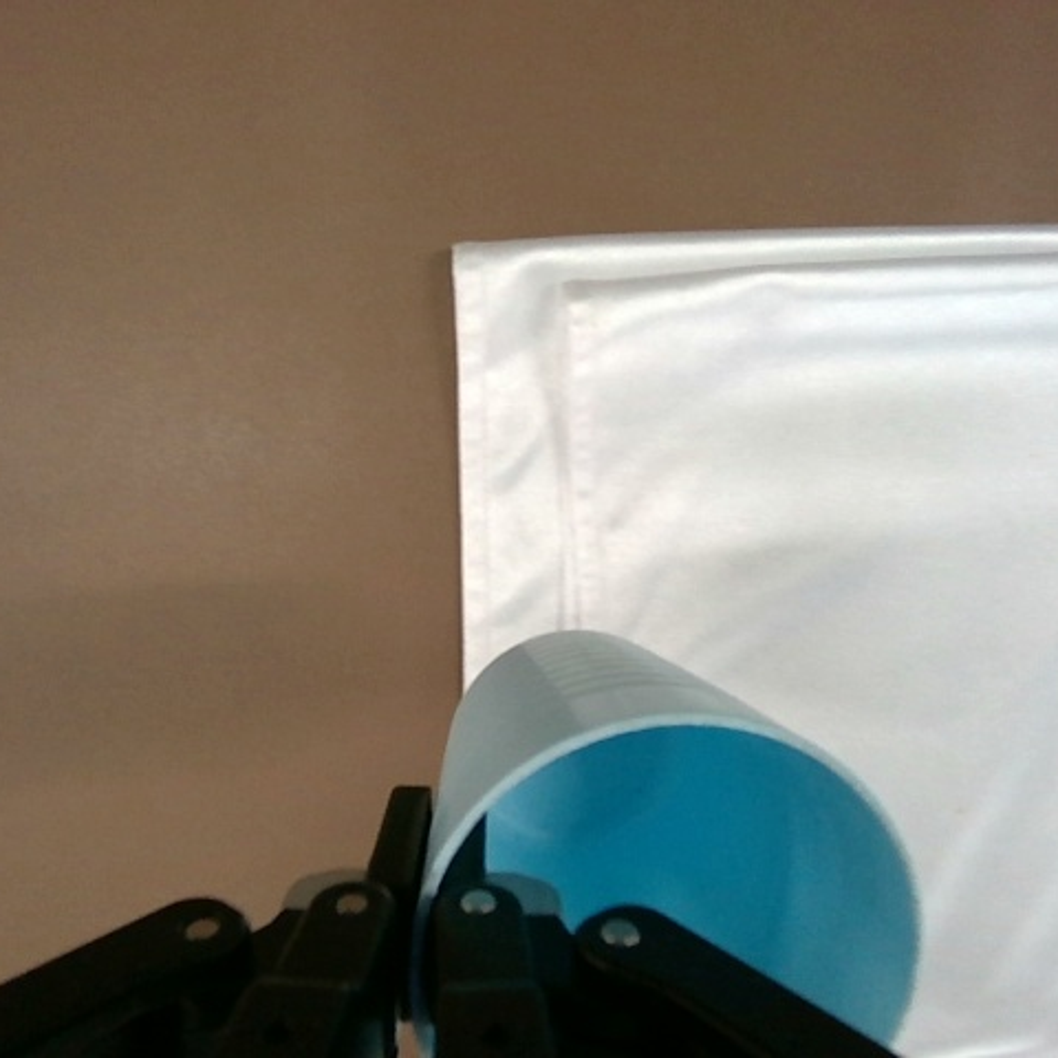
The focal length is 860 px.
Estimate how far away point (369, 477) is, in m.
0.349
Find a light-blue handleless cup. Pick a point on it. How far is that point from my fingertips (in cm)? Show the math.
Where the fingertips would meet: pixel (436, 861), depth ≈ 16.4 cm
Light-blue handleless cup: pixel (627, 783), depth ≈ 20.5 cm
Ahead = object depth − fingertip depth = 20.5 − 16.4 = 4.1 cm
Right of the fingertips ≈ 4.3 cm
Down from the fingertips ≈ -0.3 cm
Straight-line distance = √(ahead² + right² + down²) = √(4.1² + 4.3² + (-0.3)²) = 5.9 cm
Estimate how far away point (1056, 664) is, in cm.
36.4
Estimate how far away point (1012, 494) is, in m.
0.354
